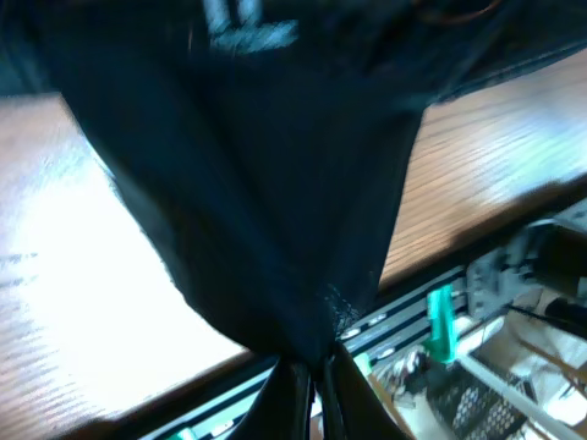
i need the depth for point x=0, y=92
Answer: 0.19 metres
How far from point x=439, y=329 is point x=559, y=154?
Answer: 0.23 metres
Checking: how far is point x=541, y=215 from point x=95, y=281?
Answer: 0.40 metres
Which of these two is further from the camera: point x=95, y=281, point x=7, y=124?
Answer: point x=95, y=281
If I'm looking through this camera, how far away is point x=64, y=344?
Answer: 0.24 metres
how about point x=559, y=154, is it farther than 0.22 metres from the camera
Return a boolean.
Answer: true
